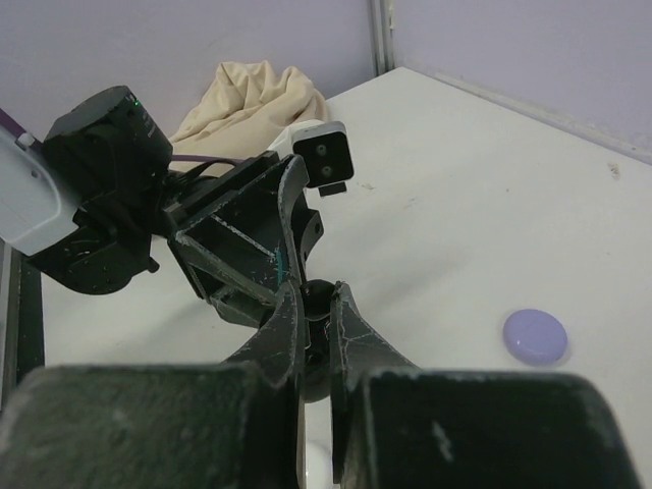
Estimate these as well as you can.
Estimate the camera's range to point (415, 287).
405 mm
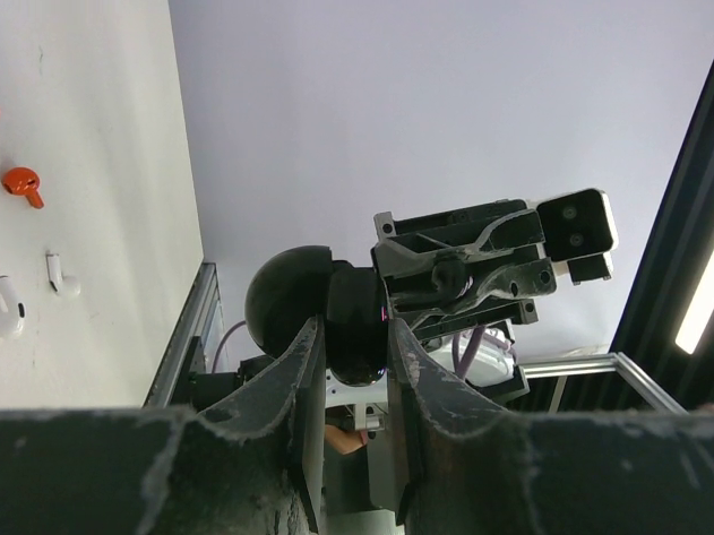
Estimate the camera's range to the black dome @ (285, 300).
143 mm
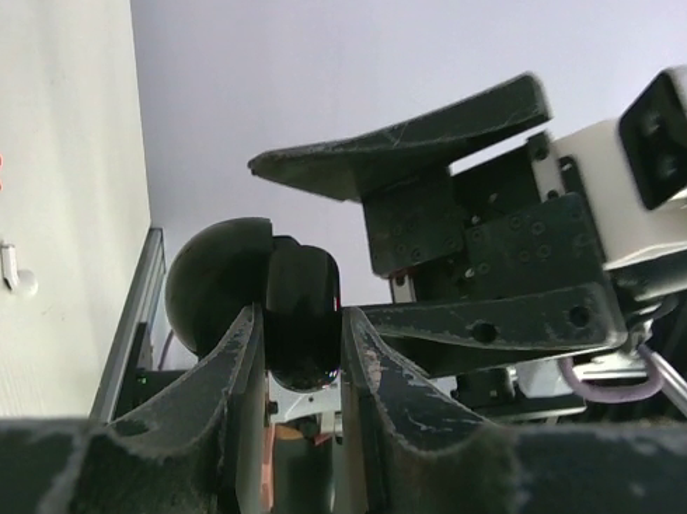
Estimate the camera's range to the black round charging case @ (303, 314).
132 mm
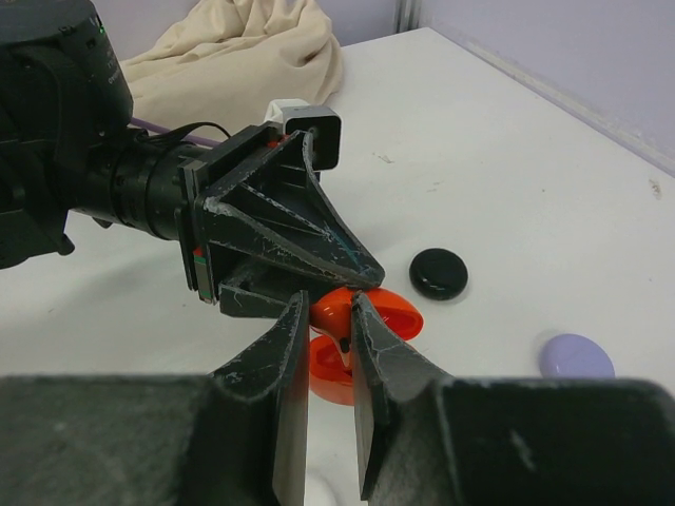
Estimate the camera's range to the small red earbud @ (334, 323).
147 mm
